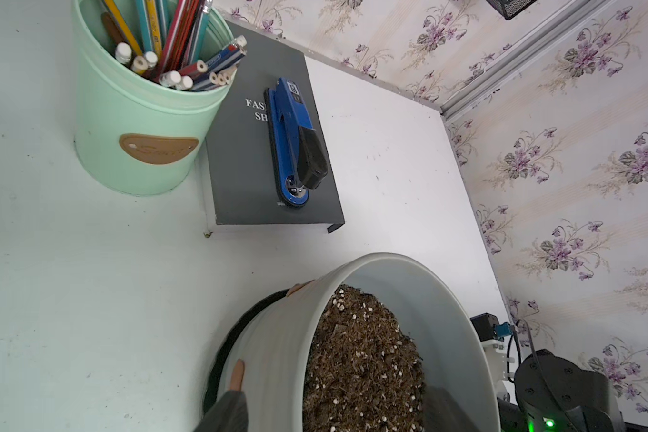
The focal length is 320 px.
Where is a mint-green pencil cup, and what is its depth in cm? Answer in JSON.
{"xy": [142, 124], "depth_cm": 23.2}
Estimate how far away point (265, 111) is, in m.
0.407
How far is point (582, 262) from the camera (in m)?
0.669
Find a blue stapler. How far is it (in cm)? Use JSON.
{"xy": [298, 150], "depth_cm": 36.3}
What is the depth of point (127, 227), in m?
0.305
